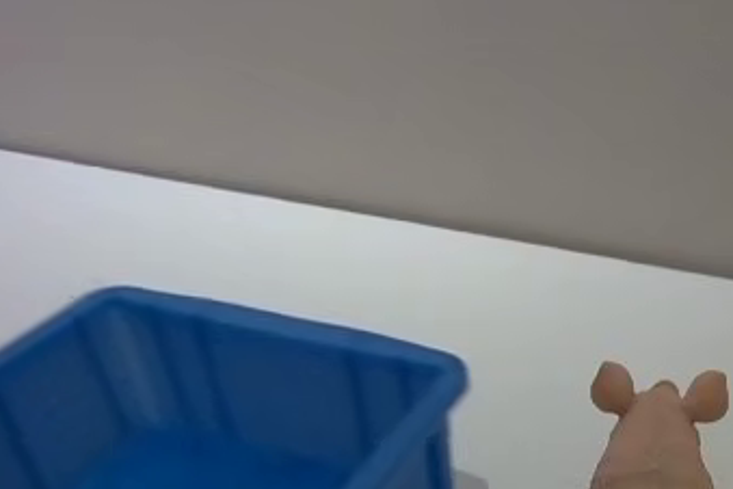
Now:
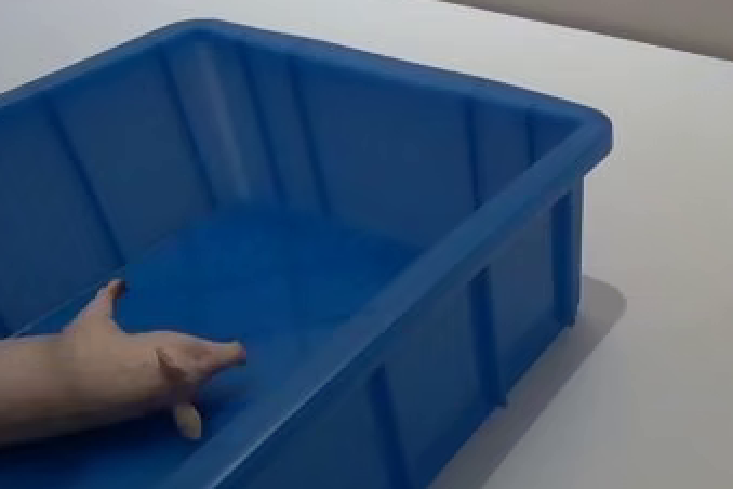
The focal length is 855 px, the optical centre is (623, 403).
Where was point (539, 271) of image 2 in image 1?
[418, 487]
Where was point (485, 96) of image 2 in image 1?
[363, 348]
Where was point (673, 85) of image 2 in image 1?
[522, 279]
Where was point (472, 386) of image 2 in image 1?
out of view
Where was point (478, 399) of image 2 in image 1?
out of view
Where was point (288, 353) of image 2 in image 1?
out of view
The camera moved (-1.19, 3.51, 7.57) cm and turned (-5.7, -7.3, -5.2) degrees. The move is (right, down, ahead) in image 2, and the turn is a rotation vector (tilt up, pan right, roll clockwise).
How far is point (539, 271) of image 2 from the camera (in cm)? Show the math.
In image 1: (418, 487)
Lens distortion: small
With the camera's turn undone = (418, 487) rotated by (5.7, 7.3, 5.2) degrees = (528, 387)
Parallax in y = 387 − 271 = 116 px
Pixels from centre = 387 − 403 = -16 px
Depth = (focal length × move down − pixels from centre × move ahead) ÷ parallax = (855 × 3.51 − (-16) × 7.57) ÷ 116 = (3001.05 − (-121.12)) ÷ 116 = 3122.17 ÷ 116 = 26.9 cm
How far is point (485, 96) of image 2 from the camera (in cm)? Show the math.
In image 1: (363, 348)
Lens distortion: small
With the camera's turn undone = (363, 348) rotated by (5.7, 7.3, 5.2) degrees = (485, 246)
Parallax in y = 246 − 96 = 150 px
Pixels from centre = 246 − 403 = -157 px
Depth = (focal length × move down − pixels from centre × move ahead) ÷ parallax = (855 × 3.51 − (-157) × 7.57) ÷ 150 = (3001.05 − (-1188.49)) ÷ 150 = 4189.54 ÷ 150 = 27.9 cm
